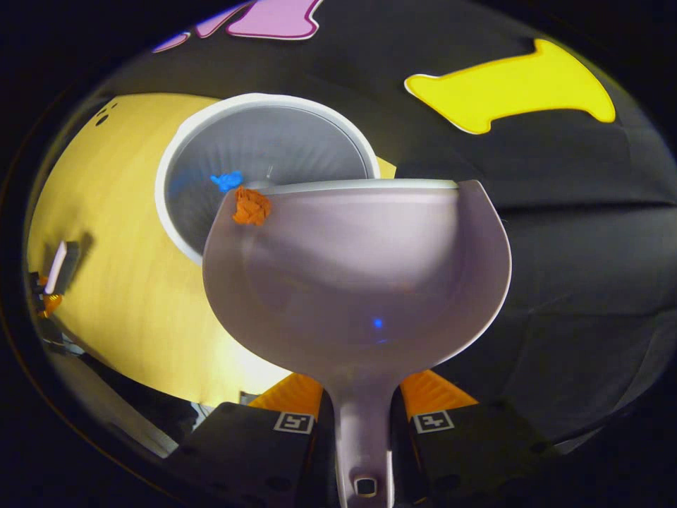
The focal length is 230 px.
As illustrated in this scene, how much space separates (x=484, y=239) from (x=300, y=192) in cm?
15.8

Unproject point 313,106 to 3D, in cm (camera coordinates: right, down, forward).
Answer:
(-3.5, -19.8, 21.5)

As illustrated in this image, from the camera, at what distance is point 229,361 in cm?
34.9

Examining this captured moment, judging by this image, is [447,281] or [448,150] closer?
[447,281]

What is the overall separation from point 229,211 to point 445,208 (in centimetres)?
18.2

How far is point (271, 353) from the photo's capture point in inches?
4.80

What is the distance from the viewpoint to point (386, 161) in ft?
1.637

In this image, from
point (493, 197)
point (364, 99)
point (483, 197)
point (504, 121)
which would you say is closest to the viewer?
point (483, 197)

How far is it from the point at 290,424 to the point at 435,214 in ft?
0.610

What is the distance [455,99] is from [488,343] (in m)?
0.630

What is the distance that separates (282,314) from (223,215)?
10.2 cm

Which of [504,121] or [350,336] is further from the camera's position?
[504,121]

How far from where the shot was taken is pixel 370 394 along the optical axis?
9.5 centimetres

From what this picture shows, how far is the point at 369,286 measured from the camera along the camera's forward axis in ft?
0.568

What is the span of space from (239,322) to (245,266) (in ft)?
0.200

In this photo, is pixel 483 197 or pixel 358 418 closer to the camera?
pixel 358 418

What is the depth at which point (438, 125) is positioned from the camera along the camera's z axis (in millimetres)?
307

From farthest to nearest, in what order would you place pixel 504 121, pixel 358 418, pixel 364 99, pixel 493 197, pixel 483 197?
1. pixel 493 197
2. pixel 364 99
3. pixel 504 121
4. pixel 483 197
5. pixel 358 418

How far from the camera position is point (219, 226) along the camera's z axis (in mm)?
162

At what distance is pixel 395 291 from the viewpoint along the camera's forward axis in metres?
0.168

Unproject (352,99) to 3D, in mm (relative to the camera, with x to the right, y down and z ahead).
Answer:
(17, -306, 309)

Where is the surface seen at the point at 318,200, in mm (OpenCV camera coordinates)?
(-17, -51, 185)

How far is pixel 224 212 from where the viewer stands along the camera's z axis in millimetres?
168
